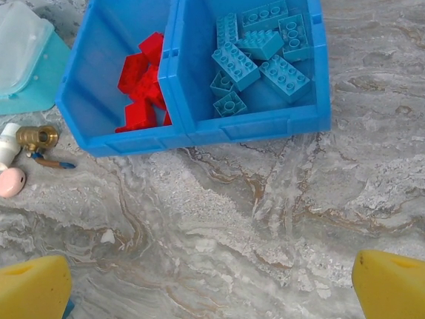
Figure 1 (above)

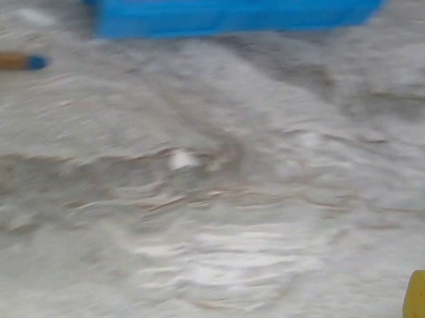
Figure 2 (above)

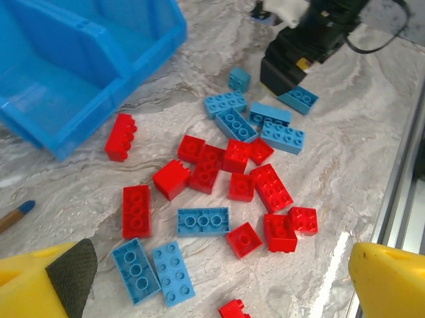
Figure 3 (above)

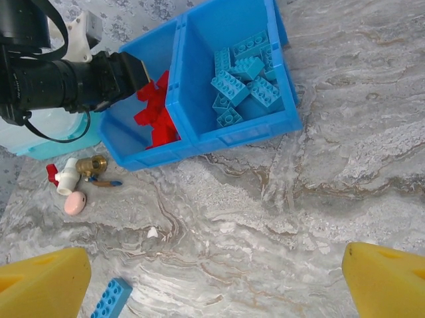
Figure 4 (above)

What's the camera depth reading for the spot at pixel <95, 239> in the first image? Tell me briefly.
Estimated at 37 cm.
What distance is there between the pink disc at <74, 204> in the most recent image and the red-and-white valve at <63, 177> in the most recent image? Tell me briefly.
It comes to 7 cm.
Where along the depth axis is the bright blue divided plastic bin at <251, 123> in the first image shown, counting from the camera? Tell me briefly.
Estimated at 30 cm.
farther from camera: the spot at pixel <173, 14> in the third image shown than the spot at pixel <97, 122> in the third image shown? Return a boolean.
True
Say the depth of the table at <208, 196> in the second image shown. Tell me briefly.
Roughly 35 cm from the viewpoint.
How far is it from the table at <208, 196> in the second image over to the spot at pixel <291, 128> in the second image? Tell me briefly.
It's about 12 cm.
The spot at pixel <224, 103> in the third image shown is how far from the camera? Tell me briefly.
The depth is 41 cm.
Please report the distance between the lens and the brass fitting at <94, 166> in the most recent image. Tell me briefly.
Depth: 53 cm.
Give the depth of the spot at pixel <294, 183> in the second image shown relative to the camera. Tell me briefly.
It's roughly 39 cm from the lens.
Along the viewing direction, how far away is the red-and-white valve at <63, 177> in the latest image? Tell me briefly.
Its depth is about 55 cm.
